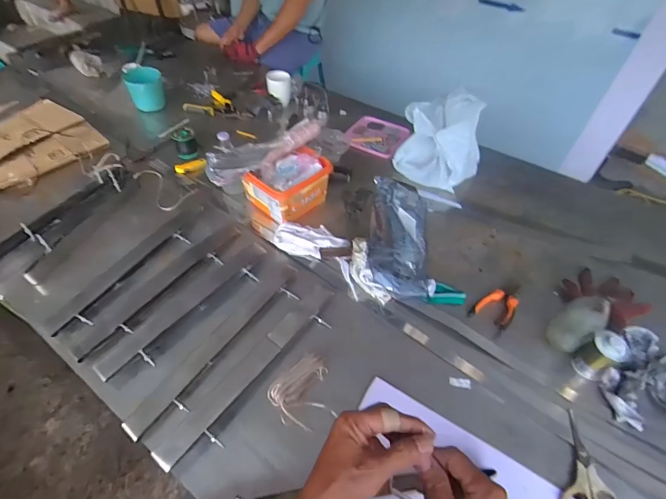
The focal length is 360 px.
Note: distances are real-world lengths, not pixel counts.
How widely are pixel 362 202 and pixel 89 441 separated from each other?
128.4 centimetres

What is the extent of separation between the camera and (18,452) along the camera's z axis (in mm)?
1249

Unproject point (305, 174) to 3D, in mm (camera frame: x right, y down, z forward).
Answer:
(-71, -192, 914)

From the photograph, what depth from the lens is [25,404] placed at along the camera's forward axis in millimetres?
1359

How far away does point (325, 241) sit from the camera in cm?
87.3

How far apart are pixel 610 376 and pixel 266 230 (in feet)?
2.802

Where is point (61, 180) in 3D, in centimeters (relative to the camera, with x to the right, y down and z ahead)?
(-77.8, -19.9, 102.8)

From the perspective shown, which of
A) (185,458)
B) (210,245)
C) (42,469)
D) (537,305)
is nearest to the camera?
(185,458)

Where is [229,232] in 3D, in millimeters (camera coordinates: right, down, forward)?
(-259, -44, 899)

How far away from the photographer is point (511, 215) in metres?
1.114

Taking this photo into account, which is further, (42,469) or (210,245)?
(42,469)

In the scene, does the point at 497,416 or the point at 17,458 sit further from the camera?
the point at 17,458

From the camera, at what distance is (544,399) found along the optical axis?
653 mm

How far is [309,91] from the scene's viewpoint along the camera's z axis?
4.549ft

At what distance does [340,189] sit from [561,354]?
680 mm

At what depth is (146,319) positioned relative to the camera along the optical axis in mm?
730

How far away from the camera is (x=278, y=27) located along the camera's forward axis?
1.592 meters

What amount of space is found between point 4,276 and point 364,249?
2.554ft

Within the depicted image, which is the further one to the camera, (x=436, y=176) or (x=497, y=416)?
(x=436, y=176)

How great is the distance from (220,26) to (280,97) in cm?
94.1

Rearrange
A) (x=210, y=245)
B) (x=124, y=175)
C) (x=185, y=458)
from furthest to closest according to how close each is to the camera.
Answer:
(x=124, y=175), (x=210, y=245), (x=185, y=458)

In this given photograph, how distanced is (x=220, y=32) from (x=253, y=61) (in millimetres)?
433

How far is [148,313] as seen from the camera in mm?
741
